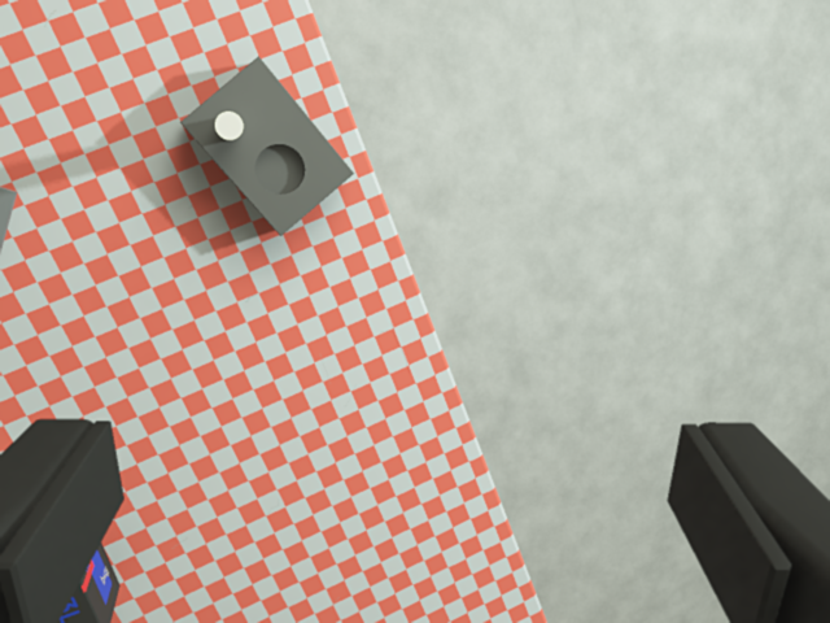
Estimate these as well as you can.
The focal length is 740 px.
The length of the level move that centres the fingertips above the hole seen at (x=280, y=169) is 3.4 cm.
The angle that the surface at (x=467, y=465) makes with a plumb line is 90 degrees.
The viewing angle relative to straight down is 19 degrees.
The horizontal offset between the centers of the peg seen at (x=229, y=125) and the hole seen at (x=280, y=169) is 3.2 cm.
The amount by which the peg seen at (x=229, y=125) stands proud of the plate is 4.8 cm.
